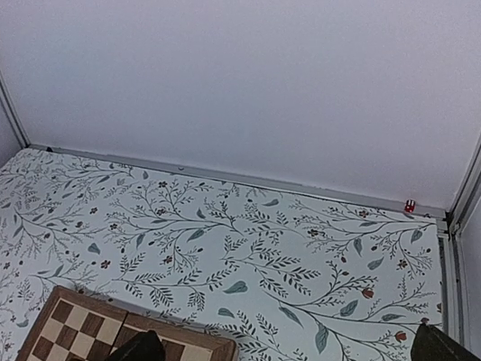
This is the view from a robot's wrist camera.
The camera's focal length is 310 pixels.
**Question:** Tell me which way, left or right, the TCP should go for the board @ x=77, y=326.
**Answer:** It's left for the board @ x=77, y=326.

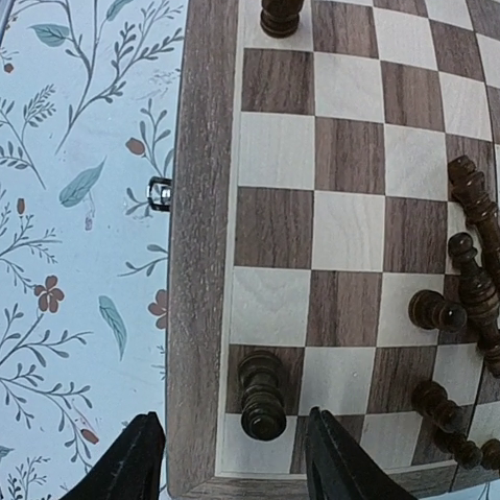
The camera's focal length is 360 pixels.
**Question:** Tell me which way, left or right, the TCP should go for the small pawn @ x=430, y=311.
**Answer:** It's right for the small pawn @ x=430, y=311.

